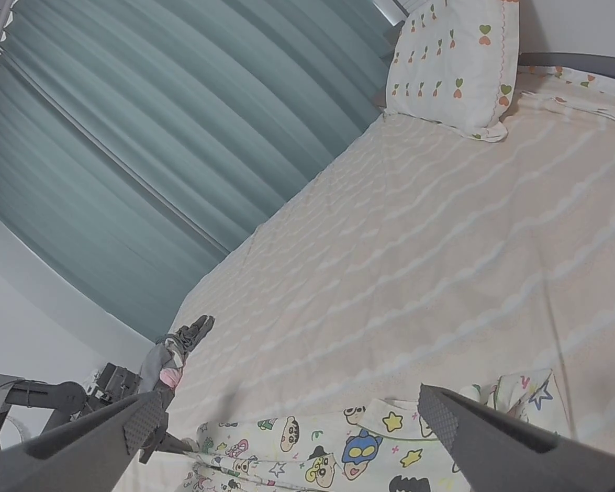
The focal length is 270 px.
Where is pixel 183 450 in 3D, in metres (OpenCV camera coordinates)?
(-0.241, 0.407, 0.419)

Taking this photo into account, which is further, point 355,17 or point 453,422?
point 355,17

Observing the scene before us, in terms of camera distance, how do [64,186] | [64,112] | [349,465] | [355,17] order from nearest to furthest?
1. [349,465]
2. [355,17]
3. [64,112]
4. [64,186]

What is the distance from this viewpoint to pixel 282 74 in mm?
1282

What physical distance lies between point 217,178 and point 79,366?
2274 mm

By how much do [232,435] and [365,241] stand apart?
1.535 ft

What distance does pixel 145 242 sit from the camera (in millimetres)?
1825

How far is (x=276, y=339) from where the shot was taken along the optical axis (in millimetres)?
556

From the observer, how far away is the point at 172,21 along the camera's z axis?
110.0cm

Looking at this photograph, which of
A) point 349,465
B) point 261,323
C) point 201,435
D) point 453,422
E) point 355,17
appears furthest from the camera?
point 355,17

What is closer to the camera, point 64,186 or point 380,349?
point 380,349

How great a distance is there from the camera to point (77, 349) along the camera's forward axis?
76.12 inches

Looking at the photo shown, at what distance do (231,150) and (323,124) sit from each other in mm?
544

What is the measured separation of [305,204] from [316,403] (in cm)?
80.7

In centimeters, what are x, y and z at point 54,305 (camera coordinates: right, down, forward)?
(-238.1, 54.3, 187.3)

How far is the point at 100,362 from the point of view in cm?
205.8

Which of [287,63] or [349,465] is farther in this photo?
[287,63]

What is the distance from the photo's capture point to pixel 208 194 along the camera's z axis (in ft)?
5.385

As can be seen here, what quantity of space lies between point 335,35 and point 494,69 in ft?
3.646

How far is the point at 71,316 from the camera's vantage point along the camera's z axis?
6.457 feet

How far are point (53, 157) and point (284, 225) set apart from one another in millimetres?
1885

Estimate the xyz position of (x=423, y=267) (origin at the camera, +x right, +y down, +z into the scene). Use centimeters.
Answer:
(17.7, 3.2, 39.7)

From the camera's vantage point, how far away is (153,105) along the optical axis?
134.1 cm
